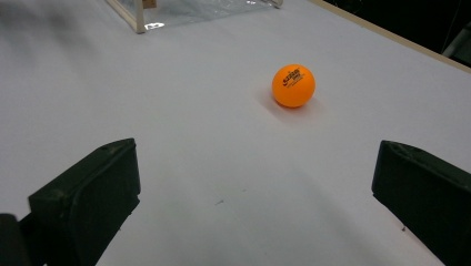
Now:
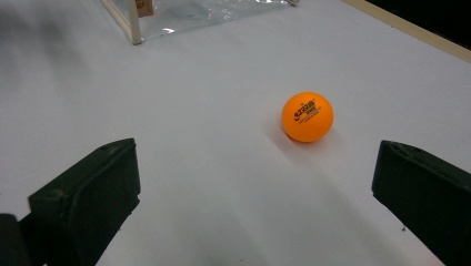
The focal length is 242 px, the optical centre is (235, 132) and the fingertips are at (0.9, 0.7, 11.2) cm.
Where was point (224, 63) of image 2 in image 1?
[220, 50]
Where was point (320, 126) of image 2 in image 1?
[304, 91]
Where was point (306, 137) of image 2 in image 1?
[292, 102]
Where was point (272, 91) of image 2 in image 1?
[262, 71]
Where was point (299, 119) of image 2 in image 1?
[287, 84]
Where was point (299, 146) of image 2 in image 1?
[287, 111]
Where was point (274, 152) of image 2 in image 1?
[266, 114]
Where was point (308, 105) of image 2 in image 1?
[294, 73]
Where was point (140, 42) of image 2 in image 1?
[144, 31]
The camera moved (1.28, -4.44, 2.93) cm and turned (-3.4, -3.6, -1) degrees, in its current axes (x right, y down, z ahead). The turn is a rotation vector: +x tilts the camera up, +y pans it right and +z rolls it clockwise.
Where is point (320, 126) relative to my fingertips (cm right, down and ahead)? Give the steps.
Same point in image 1: (304, 91)
Lens distortion: small
With the camera's turn undone = (304, 91) rotated by (3.4, 3.6, 1) degrees = (323, 76)
Parallax in y = 76 - 126 = -50 px
Pixels from centre = 76 - 132 = -56 px
Depth = (focal length × move down - pixels from centre × move ahead) / parallax = (242 × (-4.44) - (-56) × 2.93) / (-50) = (-1074.48 - (-164.08)) / (-50) = -910.4 / (-50) = 18.2 cm
Right of the camera = (x - centre x) × depth / focal length = (320 - 235) × 18.2 / 242 = 6.4 cm
Down from the camera = (y - centre y) × depth / focal length = (126 - 132) × 18.2 / 242 = -0.5 cm
Offset = (right, down, depth) - fingertips = (6.4, -0.5, 18.2) - (0.9, 0.7, 11.2) = (5.5, -1.2, 7.0) cm
Is that point where the fingertips would close? no
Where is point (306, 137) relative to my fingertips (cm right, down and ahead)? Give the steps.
Same point in image 1: (292, 102)
Lens distortion: small
With the camera's turn undone = (292, 102) rotated by (3.4, 3.6, 1) degrees = (310, 88)
Parallax in y = 88 - 137 = -49 px
Pixels from centre = 88 - 132 = -44 px
Depth = (focal length × move down - pixels from centre × move ahead) / parallax = (242 × (-4.44) - (-44) × 2.93) / (-49) = (-1074.48 - (-128.92)) / (-49) = -945.56 / (-49) = 19.3 cm
Right of the camera = (x - centre x) × depth / focal length = (306 - 235) × 19.3 / 242 = 5.7 cm
Down from the camera = (y - centre y) × depth / focal length = (137 - 132) × 19.3 / 242 = 0.4 cm
Offset = (right, down, depth) - fingertips = (5.7, 0.4, 19.3) - (0.9, 0.7, 11.2) = (4.8, -0.3, 8.1) cm
Is that point where the fingertips would close? no
